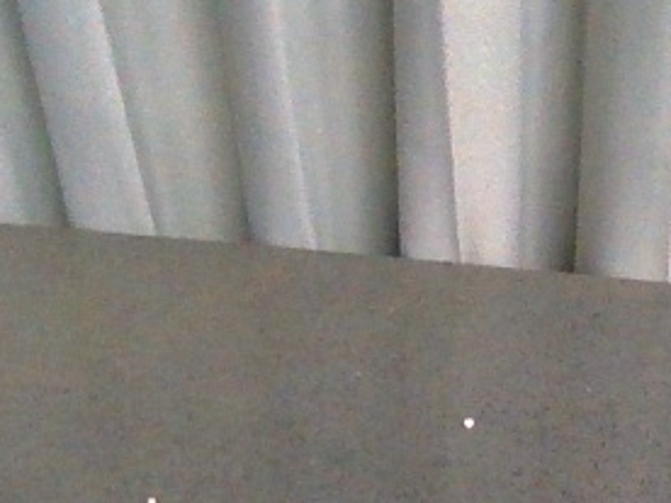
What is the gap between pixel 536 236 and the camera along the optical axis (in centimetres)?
70.4

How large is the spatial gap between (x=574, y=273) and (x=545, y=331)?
104mm

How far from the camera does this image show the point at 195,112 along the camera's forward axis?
732 mm

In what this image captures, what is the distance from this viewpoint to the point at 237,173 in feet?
2.46

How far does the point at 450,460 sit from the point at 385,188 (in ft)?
0.87

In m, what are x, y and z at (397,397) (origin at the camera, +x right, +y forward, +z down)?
(0.037, 0.571, 0.086)

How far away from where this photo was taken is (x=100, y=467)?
0.53m

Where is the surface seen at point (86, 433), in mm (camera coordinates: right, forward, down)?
(-137, 559, 103)

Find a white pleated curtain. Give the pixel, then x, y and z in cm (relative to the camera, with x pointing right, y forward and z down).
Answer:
(497, 6), at (10.3, 62.6, -15.3)

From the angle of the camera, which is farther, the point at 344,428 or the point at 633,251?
the point at 633,251

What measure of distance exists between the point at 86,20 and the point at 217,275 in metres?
0.19

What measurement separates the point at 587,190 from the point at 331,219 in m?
0.19

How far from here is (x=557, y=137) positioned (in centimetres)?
67.0

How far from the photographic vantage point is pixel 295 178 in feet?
2.36

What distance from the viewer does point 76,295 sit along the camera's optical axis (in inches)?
28.60

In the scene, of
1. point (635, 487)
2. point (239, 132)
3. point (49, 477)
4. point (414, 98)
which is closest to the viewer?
point (635, 487)

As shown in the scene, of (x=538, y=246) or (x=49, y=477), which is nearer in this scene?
(x=49, y=477)

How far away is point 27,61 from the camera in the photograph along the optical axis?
2.468ft
